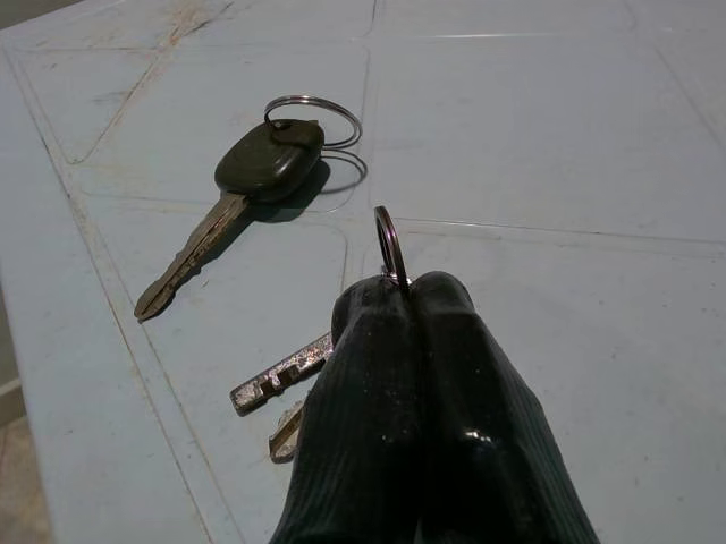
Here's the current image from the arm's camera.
Who's farther from the camera here, the spot at pixel (78, 264) or the spot at pixel (143, 371)?
Answer: the spot at pixel (78, 264)
Which one is farther, camera-wise: the black-headed key @ (255, 181) or the spot at pixel (615, 504)?
Answer: the black-headed key @ (255, 181)
Estimate how far the spot at pixel (78, 264) lies from the spot at pixel (697, 166) in the physical scene.
Answer: 18.8 cm
Depth order question: does the spot at pixel (132, 213) come after the spot at pixel (551, 218) going away from the camera? Answer yes or no.
Answer: yes
